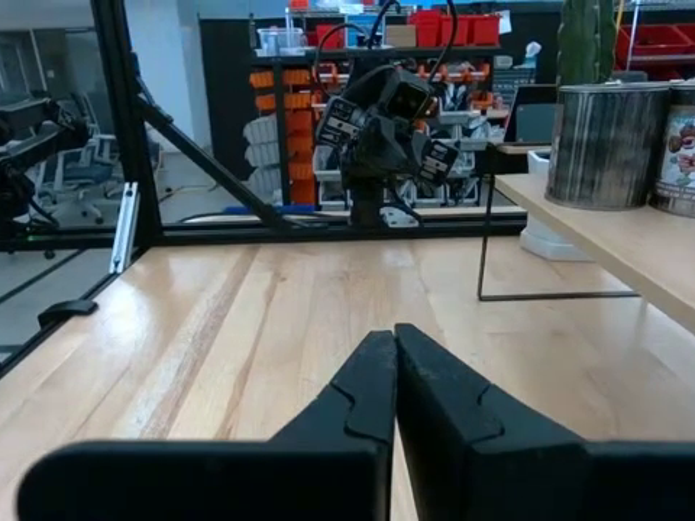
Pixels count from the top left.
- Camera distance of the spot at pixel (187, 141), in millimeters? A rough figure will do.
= 717
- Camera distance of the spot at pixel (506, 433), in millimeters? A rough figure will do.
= 59
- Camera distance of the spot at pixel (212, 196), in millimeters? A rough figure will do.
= 3894
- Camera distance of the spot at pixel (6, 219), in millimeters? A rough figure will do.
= 761
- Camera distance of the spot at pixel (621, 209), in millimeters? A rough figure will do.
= 365
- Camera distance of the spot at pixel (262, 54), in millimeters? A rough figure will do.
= 2738
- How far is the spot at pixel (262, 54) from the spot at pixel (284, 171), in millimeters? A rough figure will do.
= 683
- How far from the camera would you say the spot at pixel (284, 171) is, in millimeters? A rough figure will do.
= 2834
